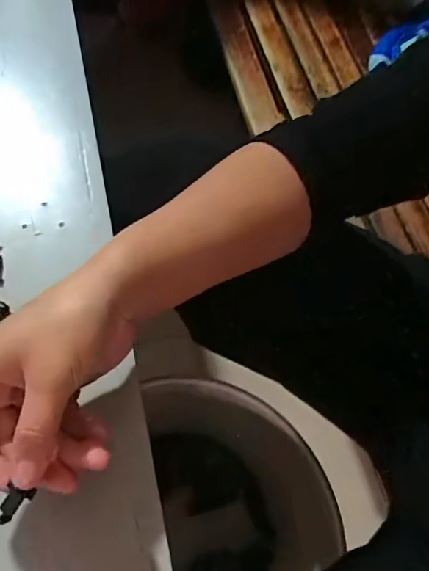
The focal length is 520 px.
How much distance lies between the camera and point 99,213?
1.274 ft

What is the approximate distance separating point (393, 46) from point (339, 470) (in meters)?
0.660

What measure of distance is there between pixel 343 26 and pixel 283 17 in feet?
0.319

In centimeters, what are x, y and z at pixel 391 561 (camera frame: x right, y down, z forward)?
(14.5, 23.0, 44.4)

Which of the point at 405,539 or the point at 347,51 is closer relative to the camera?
the point at 405,539

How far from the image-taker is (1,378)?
0.812 feet

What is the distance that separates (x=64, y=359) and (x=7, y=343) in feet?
0.103

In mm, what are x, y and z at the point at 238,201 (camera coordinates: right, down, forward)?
(14, -51, 321)

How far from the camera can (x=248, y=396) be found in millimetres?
546

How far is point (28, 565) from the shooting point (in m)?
0.284

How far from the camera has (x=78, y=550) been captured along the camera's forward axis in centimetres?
29.4

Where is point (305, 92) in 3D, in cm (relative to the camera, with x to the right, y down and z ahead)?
(13.1, -28.4, 78.1)

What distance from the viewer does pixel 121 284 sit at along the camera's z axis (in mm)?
268

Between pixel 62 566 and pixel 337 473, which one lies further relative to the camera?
pixel 337 473

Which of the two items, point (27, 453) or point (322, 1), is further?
point (322, 1)

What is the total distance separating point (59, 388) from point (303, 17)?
2.620ft

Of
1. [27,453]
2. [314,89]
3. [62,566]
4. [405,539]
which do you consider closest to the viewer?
[27,453]

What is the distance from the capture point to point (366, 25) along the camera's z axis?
0.849 m

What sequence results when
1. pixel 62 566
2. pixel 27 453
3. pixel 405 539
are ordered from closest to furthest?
1. pixel 27 453
2. pixel 62 566
3. pixel 405 539

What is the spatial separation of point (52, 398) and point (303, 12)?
0.810m

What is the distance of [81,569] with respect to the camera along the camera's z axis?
11.38 inches

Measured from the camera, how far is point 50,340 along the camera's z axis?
0.811 feet
